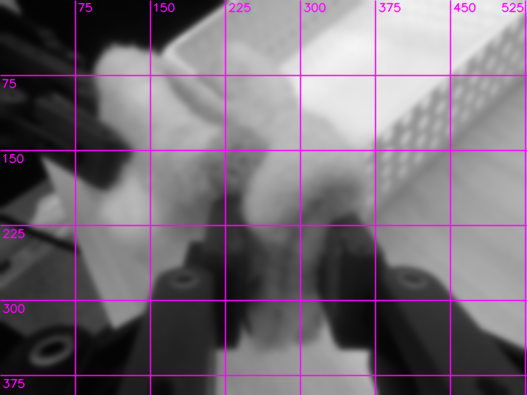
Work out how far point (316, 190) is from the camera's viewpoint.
About 8.5cm.
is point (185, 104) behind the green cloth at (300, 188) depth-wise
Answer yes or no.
Yes.
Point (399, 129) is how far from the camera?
About 18.2cm.
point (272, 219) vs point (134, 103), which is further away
Point (134, 103).
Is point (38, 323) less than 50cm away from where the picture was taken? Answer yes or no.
No.
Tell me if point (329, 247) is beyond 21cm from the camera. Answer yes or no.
No.
